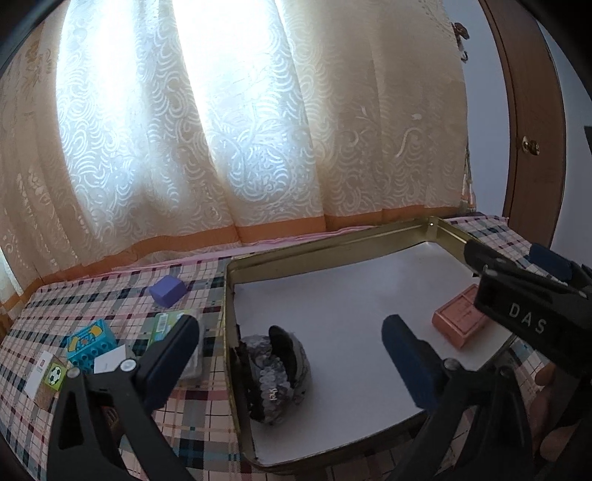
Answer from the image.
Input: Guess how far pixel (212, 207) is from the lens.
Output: Estimated at 0.324 meters.
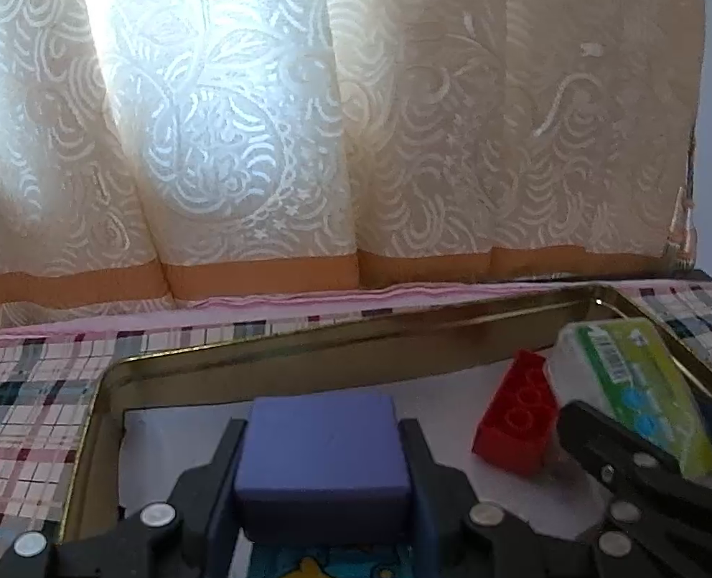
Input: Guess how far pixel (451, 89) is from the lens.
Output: Estimated at 0.259 meters.
